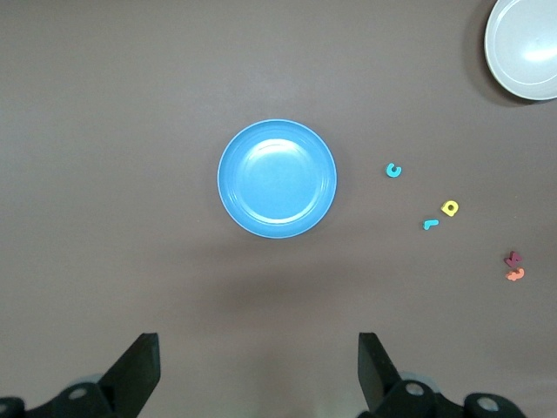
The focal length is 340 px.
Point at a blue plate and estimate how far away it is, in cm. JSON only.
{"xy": [277, 171], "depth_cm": 57.6}
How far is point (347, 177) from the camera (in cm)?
58.6
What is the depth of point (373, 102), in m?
0.566
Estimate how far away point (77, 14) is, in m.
0.534
